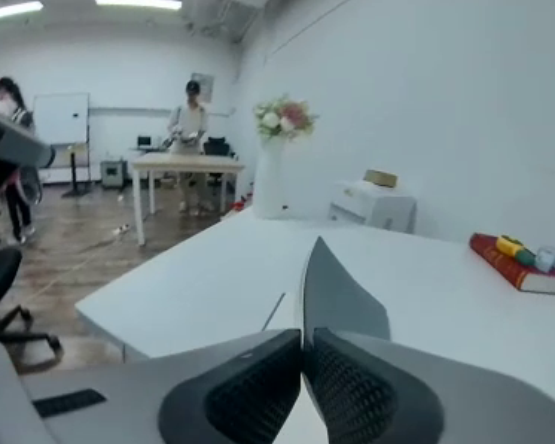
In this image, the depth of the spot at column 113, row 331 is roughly 24.3 cm.
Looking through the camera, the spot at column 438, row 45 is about 71.1 cm away.
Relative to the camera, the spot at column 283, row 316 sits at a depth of 29.5 cm.
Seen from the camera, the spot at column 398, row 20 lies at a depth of 87.9 cm.
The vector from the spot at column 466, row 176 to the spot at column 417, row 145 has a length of 28.9 cm.
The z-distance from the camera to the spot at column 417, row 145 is 90.0 cm.
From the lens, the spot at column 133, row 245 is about 207.5 cm away.
